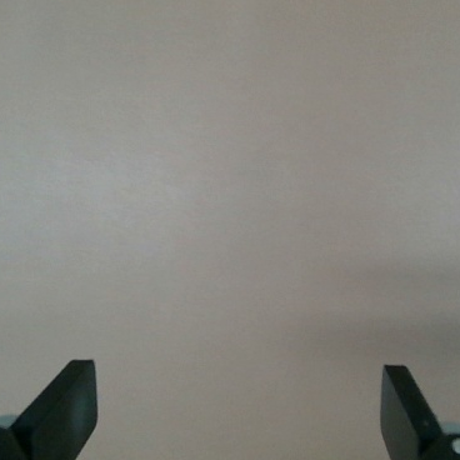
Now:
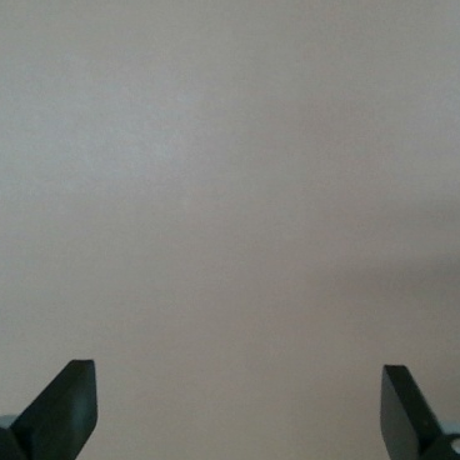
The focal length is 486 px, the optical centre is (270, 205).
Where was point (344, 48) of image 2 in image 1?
[357, 150]
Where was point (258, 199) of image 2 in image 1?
[248, 308]
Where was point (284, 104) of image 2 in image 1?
[287, 204]
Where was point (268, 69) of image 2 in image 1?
[273, 165]
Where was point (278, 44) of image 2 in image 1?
[286, 139]
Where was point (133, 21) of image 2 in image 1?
[130, 99]
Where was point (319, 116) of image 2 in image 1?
[324, 222]
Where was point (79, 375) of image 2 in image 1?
on the gripper
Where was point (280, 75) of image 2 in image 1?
[286, 173]
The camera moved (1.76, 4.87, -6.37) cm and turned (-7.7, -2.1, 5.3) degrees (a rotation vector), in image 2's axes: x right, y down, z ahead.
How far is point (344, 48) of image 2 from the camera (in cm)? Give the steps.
Match in image 1: (357, 150)
Lens distortion: small
Corrected for the turn = (357, 150) rotated by (7.7, 2.1, -5.3) degrees = (369, 73)
Parallax in x = 369 − 344 = 25 px
Pixels from centre = 369 − 270 = 99 px
Depth = (focal length × move right − pixels from centre × move ahead) / parallax = (486 × 1.76 − 99 × (-6.37)) / 25 = (855.36 − (-630.63)) / 25 = 1485.99 / 25 = 59.4 cm
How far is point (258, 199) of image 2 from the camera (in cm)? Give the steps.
Match in image 1: (248, 308)
Lens distortion: small
Corrected for the turn = (248, 308) rotated by (7.7, 2.1, -5.3) degrees = (273, 242)
Parallax in y = 242 − 199 = 43 px
Pixels from centre = 242 − 205 = 37 px
Depth = (focal length × move down − pixels from centre × move ahead) / parallax = (486 × 4.87 − 37 × (-6.37)) / 43 = (2366.82 − (-235.69)) / 43 = 2602.51 / 43 = 60.5 cm
